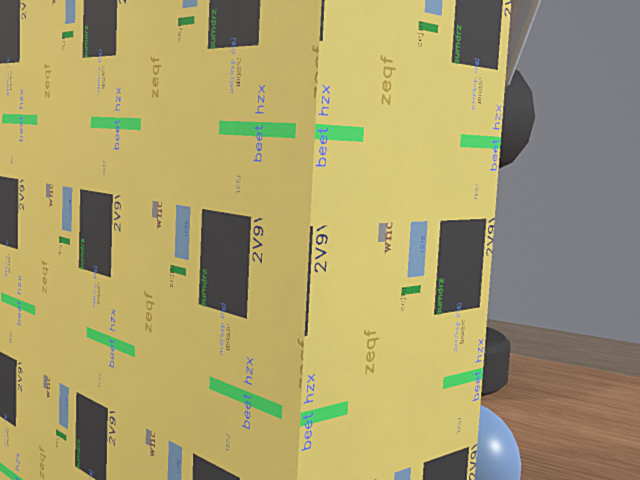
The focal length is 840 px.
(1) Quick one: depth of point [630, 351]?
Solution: 4.460 m
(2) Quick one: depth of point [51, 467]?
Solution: 0.226 m
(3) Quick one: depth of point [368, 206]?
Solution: 0.157 m
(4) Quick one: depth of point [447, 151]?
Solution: 0.171 m
